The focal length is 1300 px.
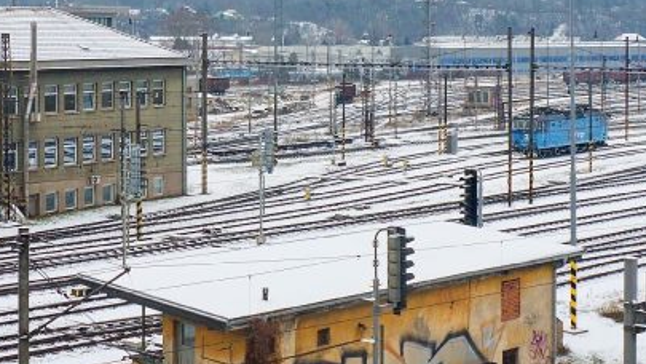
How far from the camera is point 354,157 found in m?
76.6

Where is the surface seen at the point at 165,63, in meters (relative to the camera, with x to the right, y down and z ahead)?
(-7.30, -5.50, 59.81)

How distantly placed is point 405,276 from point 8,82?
32651mm

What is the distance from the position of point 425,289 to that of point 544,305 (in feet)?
15.3

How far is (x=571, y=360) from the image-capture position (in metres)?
31.4

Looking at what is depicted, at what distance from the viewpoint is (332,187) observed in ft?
210

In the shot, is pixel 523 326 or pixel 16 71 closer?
pixel 523 326

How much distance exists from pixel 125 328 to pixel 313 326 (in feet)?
35.7

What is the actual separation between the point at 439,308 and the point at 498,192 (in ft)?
121

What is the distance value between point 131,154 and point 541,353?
18902mm

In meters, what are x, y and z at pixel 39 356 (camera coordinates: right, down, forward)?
(-6.83, 4.22, 30.98)

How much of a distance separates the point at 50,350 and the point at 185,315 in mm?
9677

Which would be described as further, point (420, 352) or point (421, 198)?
point (421, 198)

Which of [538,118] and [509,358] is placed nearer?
[509,358]

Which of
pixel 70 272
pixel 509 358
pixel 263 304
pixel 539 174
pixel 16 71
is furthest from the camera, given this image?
pixel 539 174

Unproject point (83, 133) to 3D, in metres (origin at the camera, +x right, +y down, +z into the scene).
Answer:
(-10.38, -2.11, 55.89)

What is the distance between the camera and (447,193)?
200 feet

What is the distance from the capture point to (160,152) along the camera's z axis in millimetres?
59898

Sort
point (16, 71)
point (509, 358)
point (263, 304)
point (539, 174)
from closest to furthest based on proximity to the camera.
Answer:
1. point (263, 304)
2. point (509, 358)
3. point (16, 71)
4. point (539, 174)

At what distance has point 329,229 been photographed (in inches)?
1974

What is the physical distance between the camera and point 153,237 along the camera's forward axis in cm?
4861

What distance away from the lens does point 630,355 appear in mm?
18041

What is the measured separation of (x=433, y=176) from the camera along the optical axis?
220ft
